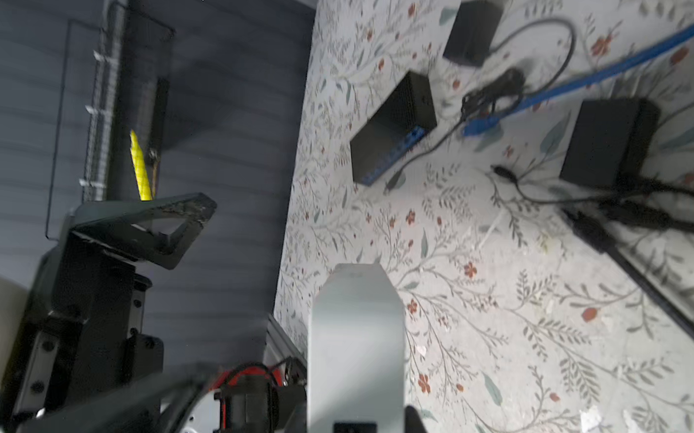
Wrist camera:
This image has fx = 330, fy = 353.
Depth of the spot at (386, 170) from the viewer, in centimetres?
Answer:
about 44.1 cm
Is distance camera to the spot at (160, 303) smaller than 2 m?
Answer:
yep
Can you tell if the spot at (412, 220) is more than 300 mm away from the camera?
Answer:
yep
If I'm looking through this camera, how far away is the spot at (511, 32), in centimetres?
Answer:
about 29.7 cm
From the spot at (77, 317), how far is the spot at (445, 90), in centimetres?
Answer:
about 36.0 cm
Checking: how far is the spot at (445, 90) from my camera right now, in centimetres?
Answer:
about 36.5 cm
